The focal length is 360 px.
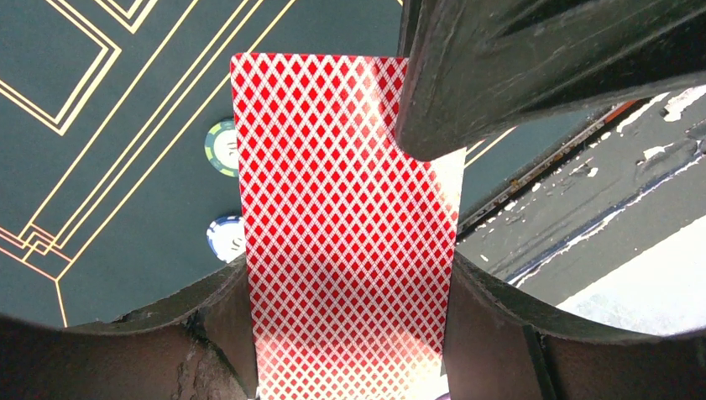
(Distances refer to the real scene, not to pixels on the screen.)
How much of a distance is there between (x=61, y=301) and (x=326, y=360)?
0.315 metres

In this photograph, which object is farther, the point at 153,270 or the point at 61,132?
the point at 153,270

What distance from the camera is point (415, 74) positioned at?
0.070 m

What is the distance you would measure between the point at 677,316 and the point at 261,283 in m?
0.413

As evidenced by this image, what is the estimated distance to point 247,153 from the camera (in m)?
0.095

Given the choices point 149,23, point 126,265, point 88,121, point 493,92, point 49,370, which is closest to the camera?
point 49,370

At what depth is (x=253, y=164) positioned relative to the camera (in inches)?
3.77

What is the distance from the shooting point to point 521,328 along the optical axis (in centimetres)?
6.9

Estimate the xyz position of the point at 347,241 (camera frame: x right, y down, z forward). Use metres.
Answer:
(-0.001, 0.012, 0.105)

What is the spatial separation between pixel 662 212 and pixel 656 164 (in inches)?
1.76

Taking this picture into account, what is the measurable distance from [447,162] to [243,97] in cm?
5.6

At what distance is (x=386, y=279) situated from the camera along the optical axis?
4.35 inches

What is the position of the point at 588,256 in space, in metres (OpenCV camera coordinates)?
(0.201, 0.048, 0.302)

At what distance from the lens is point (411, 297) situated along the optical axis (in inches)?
4.46

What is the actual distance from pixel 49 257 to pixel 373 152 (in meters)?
0.325

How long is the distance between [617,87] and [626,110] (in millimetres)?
246

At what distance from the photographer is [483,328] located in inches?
3.45

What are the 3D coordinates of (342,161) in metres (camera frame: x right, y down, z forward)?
(-0.003, -0.010, 0.097)

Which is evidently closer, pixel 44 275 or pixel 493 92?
pixel 493 92

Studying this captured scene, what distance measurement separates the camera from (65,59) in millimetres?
229

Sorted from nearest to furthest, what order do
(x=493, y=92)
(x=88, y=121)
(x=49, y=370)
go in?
(x=49, y=370) < (x=493, y=92) < (x=88, y=121)

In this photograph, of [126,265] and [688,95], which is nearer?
[688,95]

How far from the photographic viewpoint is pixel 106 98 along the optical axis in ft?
0.788
